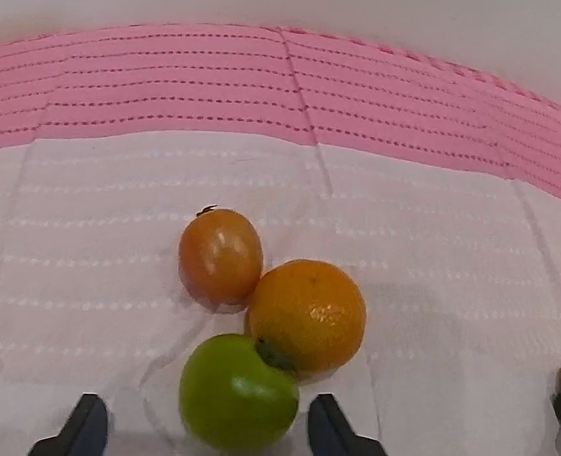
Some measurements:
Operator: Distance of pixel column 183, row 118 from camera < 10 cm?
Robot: Nope
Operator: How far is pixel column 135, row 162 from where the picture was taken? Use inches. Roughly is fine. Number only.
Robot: 7
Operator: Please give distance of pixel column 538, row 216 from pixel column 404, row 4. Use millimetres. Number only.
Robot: 196
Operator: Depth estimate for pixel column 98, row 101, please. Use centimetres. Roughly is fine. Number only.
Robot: 21
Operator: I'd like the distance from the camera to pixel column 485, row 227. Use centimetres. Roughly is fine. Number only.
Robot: 21
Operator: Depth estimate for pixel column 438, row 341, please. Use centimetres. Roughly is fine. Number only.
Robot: 16
